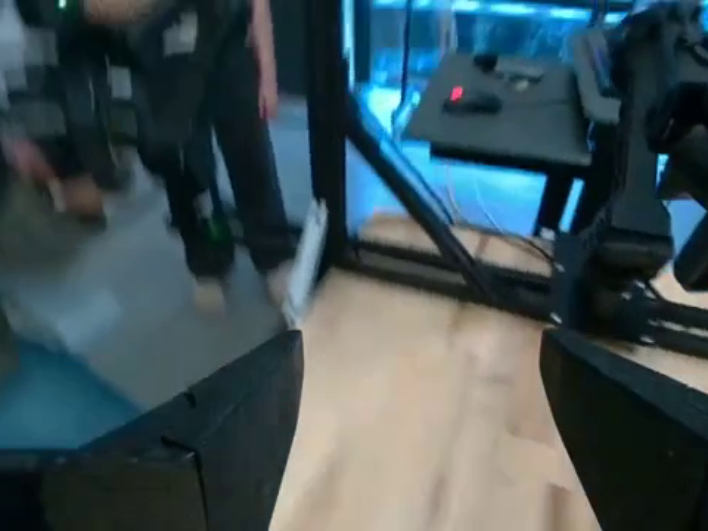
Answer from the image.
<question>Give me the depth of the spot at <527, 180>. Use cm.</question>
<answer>Looks like 88.1 cm.</answer>
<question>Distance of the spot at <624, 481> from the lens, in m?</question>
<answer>I'd say 0.073 m.</answer>
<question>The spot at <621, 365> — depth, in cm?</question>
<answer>Maybe 8.2 cm.</answer>
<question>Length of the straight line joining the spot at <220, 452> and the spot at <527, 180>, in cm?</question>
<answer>roughly 90.4 cm</answer>
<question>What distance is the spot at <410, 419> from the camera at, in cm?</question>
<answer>49.8 cm, roughly.</answer>
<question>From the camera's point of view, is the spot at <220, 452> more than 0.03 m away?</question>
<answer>yes</answer>
